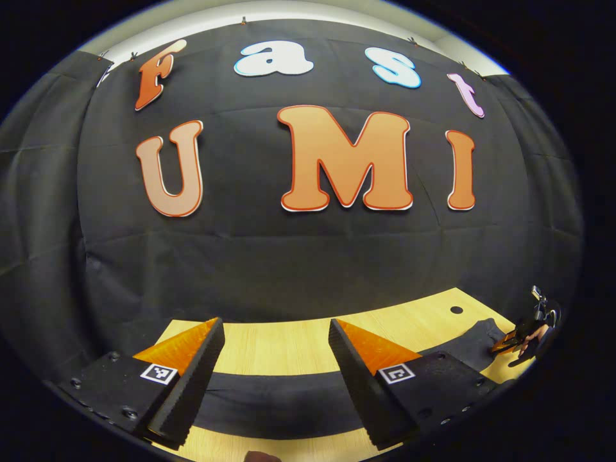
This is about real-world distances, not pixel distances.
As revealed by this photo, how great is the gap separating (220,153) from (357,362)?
0.548 m

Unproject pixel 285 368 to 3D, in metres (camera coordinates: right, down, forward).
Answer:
(-0.042, 0.400, 0.415)

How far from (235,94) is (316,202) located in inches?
16.23

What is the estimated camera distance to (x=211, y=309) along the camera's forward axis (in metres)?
0.578

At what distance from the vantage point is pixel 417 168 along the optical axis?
0.531 metres

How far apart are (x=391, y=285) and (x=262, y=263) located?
1.445ft

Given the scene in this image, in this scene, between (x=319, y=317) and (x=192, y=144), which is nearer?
(x=192, y=144)

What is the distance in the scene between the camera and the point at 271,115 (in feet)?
1.474

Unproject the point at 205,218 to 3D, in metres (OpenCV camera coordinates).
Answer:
(-0.278, -0.041, 0.506)

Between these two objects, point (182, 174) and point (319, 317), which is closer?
point (182, 174)

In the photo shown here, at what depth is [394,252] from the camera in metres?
0.610

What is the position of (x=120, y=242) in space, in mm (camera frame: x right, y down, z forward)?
(-616, 40, 469)

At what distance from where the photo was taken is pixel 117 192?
0.437 metres

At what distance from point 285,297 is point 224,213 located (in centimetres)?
33.3

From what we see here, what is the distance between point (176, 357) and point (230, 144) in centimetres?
52.6

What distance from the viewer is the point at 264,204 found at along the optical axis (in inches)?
20.13

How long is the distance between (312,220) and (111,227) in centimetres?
65.9

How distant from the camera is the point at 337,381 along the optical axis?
1.189 ft

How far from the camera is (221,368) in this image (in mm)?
386

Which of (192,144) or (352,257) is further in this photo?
(352,257)

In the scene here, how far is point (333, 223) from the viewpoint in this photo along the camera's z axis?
55.2cm
